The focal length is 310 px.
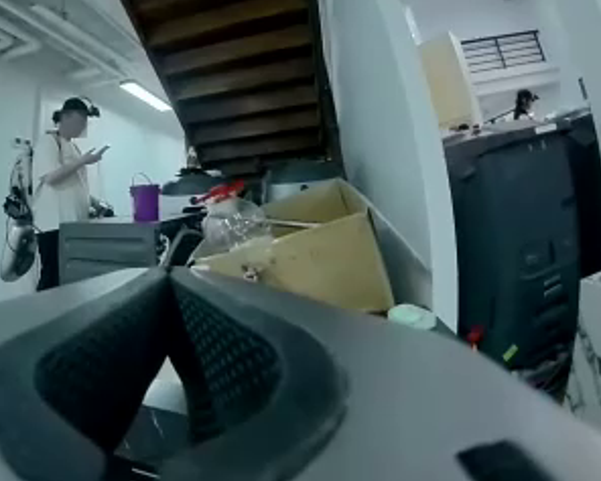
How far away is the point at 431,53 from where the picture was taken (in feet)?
7.42

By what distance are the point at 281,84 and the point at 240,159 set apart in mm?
881

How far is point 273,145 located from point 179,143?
300.5 centimetres

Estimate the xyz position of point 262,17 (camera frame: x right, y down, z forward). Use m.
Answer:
(-0.148, -1.431, 1.679)

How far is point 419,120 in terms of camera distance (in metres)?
1.13

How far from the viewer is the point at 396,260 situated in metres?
1.69

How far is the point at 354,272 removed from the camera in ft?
3.19

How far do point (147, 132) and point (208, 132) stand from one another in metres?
1.99

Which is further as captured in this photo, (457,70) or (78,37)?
(457,70)

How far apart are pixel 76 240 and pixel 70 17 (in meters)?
2.07

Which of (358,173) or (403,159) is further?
(358,173)

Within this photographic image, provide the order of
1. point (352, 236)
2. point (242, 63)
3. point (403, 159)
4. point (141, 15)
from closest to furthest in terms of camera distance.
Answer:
point (352, 236) < point (403, 159) < point (141, 15) < point (242, 63)

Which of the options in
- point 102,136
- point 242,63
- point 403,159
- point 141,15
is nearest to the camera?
point 403,159

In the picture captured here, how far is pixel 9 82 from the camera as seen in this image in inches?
62.31

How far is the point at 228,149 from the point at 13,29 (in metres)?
2.23

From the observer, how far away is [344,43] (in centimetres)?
182.6

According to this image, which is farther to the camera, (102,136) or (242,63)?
(102,136)

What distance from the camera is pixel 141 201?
1.39 m

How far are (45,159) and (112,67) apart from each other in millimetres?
1623

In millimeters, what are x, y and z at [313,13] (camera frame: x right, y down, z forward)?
(197, -1435, 1716)

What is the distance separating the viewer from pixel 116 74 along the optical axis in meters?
2.38

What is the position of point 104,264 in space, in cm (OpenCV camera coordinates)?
(-77.2, 15.1, 113.1)

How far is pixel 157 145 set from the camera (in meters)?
4.33
